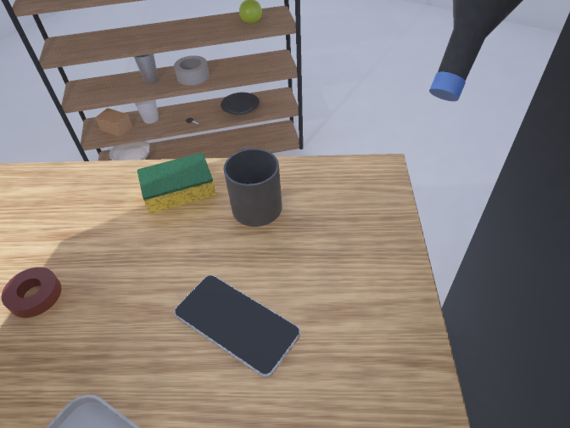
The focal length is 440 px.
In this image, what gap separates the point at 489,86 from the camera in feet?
6.736

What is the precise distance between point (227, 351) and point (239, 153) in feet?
0.963

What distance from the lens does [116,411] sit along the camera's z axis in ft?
1.604

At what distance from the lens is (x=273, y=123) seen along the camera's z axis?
1909 mm

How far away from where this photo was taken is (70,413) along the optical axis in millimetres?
503

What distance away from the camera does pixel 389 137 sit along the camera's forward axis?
183.3 cm

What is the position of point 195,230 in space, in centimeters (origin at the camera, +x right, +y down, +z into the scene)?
(-13.9, 2.6, 68.7)

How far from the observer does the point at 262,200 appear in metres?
0.648

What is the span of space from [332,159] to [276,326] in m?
0.344

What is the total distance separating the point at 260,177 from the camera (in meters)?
0.716

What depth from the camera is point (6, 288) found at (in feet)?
1.993

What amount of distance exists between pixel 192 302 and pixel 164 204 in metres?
0.193

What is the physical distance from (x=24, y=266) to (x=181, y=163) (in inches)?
11.04

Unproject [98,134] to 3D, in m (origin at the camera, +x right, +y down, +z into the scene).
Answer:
(-0.688, -0.293, 1.647)

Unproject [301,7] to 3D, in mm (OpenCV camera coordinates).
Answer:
(101, -1249, 2711)

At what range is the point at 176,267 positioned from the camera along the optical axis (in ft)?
2.102
